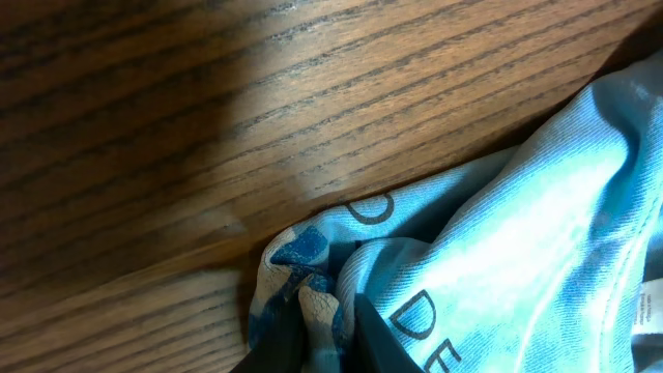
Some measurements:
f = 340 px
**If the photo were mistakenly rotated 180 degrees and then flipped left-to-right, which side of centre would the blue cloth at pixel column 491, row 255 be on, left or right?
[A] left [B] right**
B

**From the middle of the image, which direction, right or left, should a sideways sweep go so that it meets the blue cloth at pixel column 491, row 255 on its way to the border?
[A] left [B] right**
B

